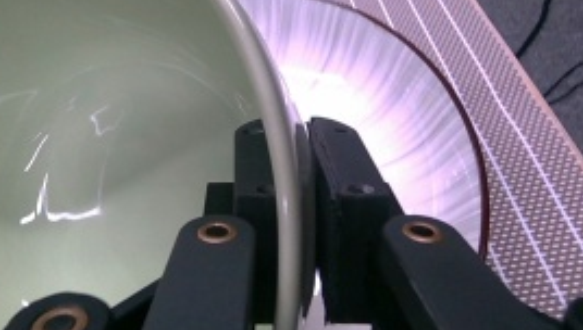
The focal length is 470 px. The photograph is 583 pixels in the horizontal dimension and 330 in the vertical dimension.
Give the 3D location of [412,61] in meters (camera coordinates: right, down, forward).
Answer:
(0.041, -0.035, 0.162)

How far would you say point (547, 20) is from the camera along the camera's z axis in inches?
43.90

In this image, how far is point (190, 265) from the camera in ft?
0.214

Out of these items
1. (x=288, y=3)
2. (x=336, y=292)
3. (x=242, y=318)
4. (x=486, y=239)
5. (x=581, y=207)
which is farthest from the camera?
(x=288, y=3)

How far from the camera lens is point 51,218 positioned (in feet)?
0.540

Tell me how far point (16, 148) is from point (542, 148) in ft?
0.615

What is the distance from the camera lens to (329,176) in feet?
0.267

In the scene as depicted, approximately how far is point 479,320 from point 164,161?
0.418 feet

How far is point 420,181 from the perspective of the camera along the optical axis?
0.499ft

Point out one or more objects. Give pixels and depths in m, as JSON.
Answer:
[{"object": "white ribbed plate", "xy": [390, 98], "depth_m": 0.170}, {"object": "pale green bowl", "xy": [14, 155], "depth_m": 0.165}]

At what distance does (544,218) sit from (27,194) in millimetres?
176

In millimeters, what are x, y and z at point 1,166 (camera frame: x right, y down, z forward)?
(-105, 1, 164)

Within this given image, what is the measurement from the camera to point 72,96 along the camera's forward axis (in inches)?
6.55

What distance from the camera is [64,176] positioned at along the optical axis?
16.6 cm

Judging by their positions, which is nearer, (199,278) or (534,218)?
(199,278)

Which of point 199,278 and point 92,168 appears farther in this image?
point 92,168

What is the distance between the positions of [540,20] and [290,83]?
1.131 meters

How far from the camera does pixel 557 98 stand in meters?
0.990
